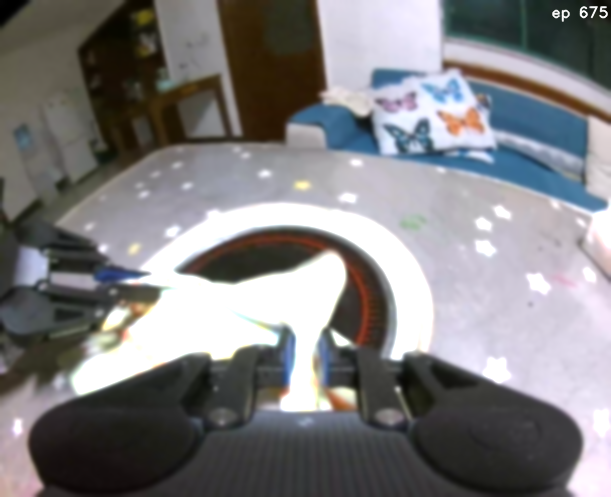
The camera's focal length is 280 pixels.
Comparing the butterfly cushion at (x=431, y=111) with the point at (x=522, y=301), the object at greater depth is the butterfly cushion at (x=431, y=111).
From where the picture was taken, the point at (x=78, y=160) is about 2937 mm away.
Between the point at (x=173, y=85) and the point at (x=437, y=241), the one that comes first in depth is the point at (x=437, y=241).
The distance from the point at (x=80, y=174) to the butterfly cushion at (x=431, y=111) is 4349 mm.
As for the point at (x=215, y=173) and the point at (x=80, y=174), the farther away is the point at (x=80, y=174).
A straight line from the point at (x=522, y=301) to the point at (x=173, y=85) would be 2886 mm long.
